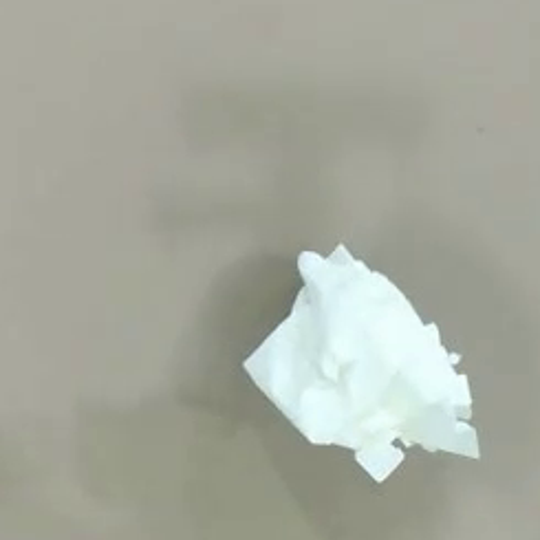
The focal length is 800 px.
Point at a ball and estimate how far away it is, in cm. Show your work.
Position in the image: (358, 391)
Edges: (306, 438), (421, 323)
Apparent size = sqrt((421 - 306)^2 + (438 - 323)^2) = 163 px
True size ≈ 4.6 cm
Depth = focal length * true size / apparent size = 800 * 4.6 / 163 = 22.6 cm
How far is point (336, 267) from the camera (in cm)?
24.0
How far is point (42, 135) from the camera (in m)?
0.243
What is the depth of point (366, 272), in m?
0.235
